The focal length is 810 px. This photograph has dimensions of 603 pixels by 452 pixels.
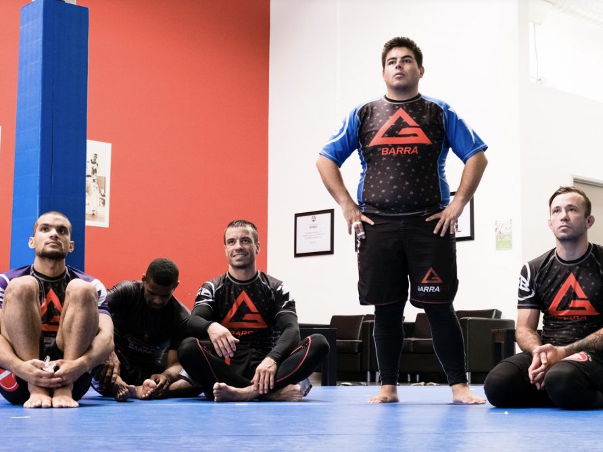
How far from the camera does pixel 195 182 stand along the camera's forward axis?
33.2 ft

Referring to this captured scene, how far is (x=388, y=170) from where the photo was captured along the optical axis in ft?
10.6

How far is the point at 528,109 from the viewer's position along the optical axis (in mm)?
8559

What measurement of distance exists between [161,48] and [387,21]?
2800 mm

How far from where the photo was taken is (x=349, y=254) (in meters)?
10.0

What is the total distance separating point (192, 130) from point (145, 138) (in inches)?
27.0

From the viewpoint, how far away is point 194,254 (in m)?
10.0

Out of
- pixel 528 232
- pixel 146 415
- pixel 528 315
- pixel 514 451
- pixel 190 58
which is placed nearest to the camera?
pixel 514 451

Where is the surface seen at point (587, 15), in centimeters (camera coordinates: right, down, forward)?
(328, -241, 922)

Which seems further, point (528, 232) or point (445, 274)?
point (528, 232)

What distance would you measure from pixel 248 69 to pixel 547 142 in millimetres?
4247

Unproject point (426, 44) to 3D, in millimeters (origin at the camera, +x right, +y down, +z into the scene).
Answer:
(1473, -2147, 9533)

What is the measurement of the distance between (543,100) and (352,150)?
19.4 feet

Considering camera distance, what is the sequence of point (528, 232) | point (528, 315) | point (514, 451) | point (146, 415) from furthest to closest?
point (528, 232)
point (528, 315)
point (146, 415)
point (514, 451)

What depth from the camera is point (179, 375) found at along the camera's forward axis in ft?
12.4

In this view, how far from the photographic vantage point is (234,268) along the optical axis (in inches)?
143

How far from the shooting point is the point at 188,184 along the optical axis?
33.0ft

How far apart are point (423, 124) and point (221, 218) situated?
7.28 m

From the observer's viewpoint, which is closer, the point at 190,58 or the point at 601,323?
the point at 601,323

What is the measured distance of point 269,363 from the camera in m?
3.43

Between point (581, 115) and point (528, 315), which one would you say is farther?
point (581, 115)

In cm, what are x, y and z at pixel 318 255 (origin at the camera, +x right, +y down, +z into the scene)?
(22, 38, 1037)

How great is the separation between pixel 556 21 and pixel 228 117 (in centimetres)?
422
